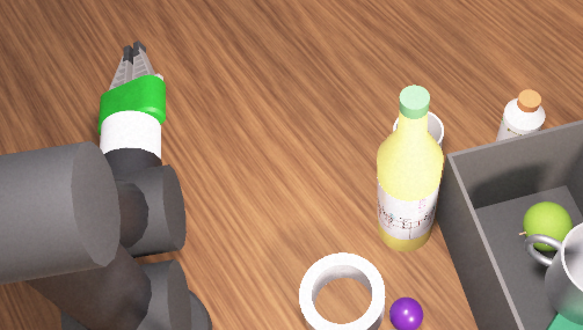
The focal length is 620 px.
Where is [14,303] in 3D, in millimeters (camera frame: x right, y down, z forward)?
(-366, 184, 871)

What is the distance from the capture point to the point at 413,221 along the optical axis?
0.754 meters

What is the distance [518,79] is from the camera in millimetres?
958

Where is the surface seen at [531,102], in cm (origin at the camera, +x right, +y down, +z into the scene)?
(32.1, -8.4, 79.6)

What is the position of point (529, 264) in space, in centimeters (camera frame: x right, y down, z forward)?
(31.6, 13.3, 80.0)

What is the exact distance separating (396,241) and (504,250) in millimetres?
149

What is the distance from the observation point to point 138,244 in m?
0.713

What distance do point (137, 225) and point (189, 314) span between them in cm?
14.9

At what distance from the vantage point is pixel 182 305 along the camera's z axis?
28.65 inches

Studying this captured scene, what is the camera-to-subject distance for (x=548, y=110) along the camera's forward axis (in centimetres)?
92.1

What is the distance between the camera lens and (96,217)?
507 millimetres

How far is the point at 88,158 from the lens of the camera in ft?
1.668

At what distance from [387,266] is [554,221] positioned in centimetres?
22.5

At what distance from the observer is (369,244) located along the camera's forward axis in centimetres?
84.7

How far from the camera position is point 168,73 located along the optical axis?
3.442ft
